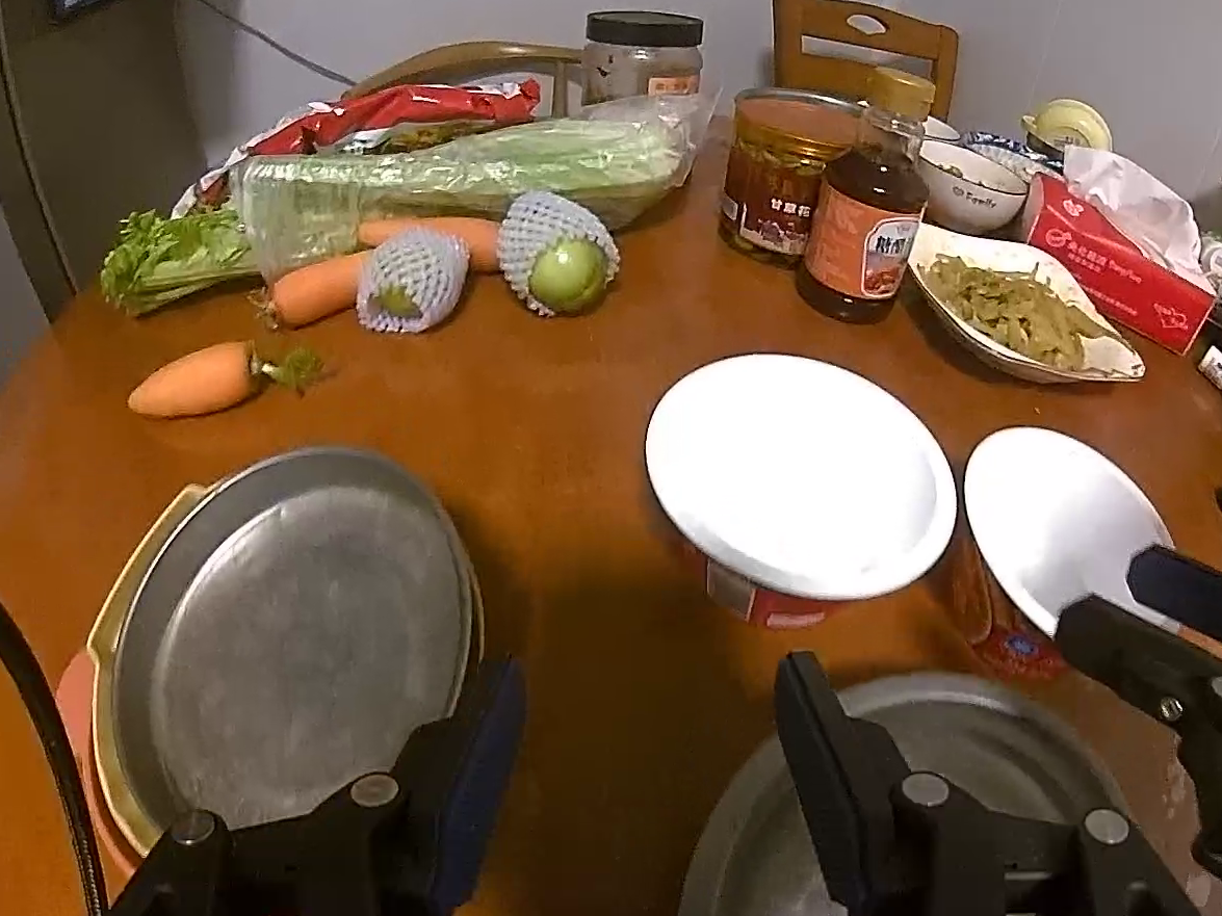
For a robot that picked up the white plate located at (x=785, y=467), which way would it carry it to reach the red tissue box located at (x=1132, y=289), left or right in the frame? Return JSON.
Answer:
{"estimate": "right"}
If the white plate located at (x=785, y=467) were pushed to the red tissue box located at (x=1132, y=289), would it move closer to the viewer or farther from the viewer? Return JSON.
Answer:
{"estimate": "farther"}
Is the white plate located at (x=785, y=467) narrow enough for the jaws at an opening of 200 millimetres? Return JSON.
Answer:
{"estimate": true}
To reach the red tissue box located at (x=1132, y=289), which vertical direction in the picture must the white plate located at (x=785, y=467) travel? Return JSON.
Answer:
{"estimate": "up"}
